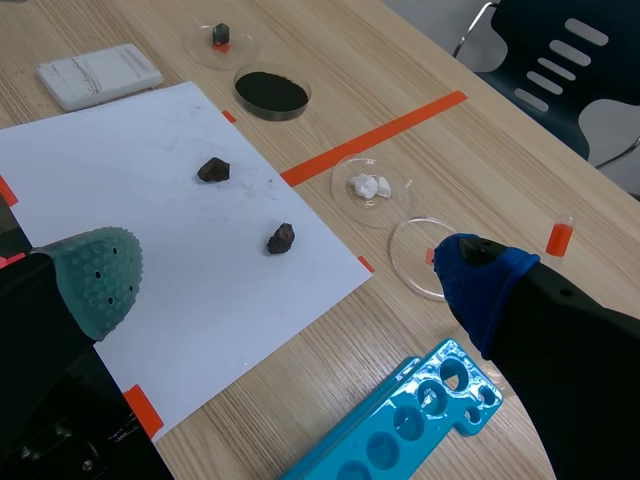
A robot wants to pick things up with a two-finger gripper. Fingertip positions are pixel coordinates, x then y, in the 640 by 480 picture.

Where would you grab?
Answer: [[211, 32], [229, 47]]

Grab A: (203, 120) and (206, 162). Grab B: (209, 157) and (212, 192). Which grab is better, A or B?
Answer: B

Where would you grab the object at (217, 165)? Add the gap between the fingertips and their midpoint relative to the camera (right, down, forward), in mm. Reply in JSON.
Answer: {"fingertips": [[183, 177], [241, 171]], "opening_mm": 53, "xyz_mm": [-106, -60, 368]}

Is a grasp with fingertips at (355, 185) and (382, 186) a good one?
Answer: No

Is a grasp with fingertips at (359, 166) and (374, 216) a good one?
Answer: Yes

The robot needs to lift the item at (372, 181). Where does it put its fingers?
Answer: [[340, 188], [398, 190]]

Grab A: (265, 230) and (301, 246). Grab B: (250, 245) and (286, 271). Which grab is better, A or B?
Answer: A

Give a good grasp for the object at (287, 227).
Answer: [[265, 231], [299, 255]]

